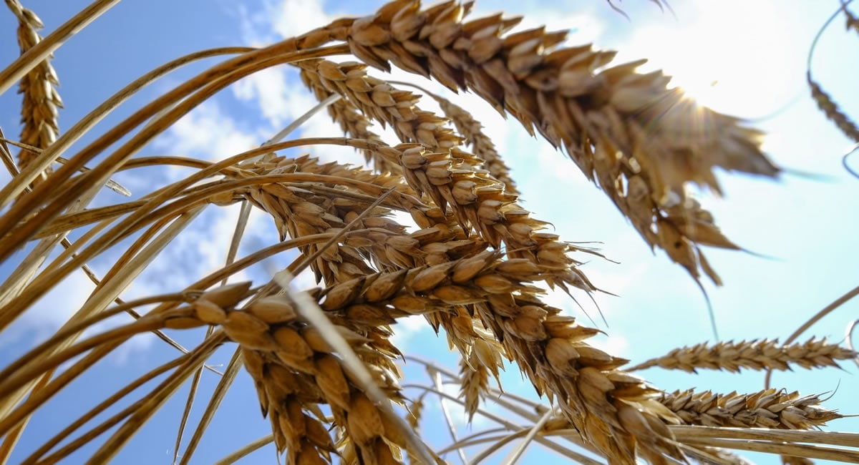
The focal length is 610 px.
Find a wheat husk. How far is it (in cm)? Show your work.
Pixel: (749, 408)
Endpoints: (658, 400), (842, 415)
Size in the image = sqrt((842 - 658)**2 + (415 - 400)**2) = 185 px
Real size ~ 7.5 cm
Depth = focal length * real size / size in the image = 610 * 7.5 / 185 = 24.7 cm
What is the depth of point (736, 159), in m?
0.116
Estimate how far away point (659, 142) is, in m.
0.124
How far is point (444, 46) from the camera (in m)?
0.157
